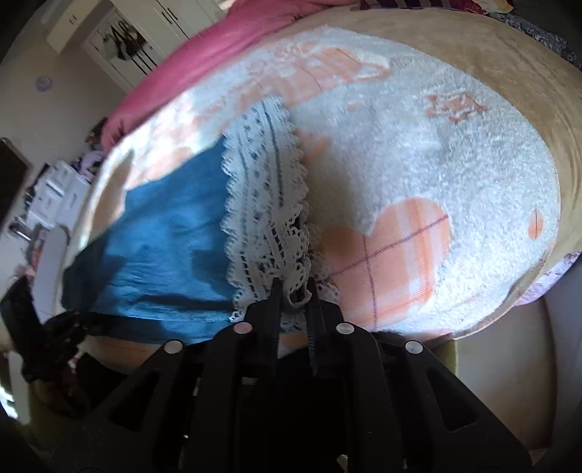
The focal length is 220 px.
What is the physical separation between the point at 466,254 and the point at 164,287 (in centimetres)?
23.5

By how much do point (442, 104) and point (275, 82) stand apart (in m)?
0.252

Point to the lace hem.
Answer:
[265, 203]

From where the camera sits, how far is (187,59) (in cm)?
61.0

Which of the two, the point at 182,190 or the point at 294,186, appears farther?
the point at 182,190

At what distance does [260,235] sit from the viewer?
0.474 feet

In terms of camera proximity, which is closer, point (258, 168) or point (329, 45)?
point (258, 168)

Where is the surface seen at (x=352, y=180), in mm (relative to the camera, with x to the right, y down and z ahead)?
(42, -36, 147)

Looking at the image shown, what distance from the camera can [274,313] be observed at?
0.288 ft

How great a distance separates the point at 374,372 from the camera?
5.4 cm

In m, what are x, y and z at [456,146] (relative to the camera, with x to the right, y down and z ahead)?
(0.124, -0.064, 0.125)

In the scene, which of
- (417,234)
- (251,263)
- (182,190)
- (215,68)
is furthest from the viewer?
(215,68)

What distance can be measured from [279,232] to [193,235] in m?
0.090

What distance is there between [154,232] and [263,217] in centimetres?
14.9

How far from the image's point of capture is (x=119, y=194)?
0.398m

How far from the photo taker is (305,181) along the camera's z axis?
164mm

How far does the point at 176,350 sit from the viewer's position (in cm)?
6.2

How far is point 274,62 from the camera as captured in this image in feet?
1.187

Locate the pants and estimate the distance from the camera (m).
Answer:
[163, 236], 0.205 m
